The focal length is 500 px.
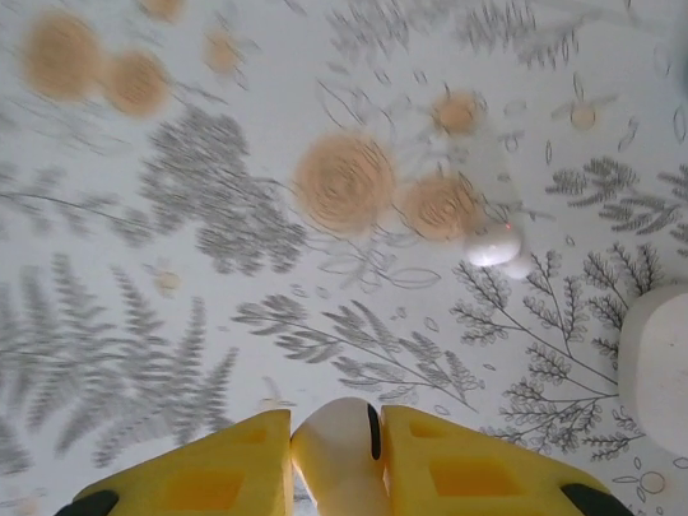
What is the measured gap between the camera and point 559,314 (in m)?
0.202

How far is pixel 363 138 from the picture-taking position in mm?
208

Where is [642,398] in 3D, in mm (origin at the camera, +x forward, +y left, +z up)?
(177, -105, -49)

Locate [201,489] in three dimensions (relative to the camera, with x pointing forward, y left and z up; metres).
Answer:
(0.072, 0.021, -0.034)

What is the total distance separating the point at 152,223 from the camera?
0.739 feet

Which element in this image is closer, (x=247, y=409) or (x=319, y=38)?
(x=319, y=38)

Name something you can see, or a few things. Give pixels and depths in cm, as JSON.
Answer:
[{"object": "white earbud", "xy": [336, 464], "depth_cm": 8.5}]

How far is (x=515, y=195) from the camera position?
201 mm

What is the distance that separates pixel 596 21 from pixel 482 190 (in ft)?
0.254

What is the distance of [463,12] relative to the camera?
7.75 inches

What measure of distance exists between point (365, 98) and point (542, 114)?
0.233 ft

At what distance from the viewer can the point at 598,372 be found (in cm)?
20.2

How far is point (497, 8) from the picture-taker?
19.5 cm

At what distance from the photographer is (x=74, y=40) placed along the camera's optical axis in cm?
22.3

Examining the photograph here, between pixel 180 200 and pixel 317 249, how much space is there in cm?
6.7

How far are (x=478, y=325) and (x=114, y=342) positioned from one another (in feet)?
0.548

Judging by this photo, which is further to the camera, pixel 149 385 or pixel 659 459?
pixel 149 385
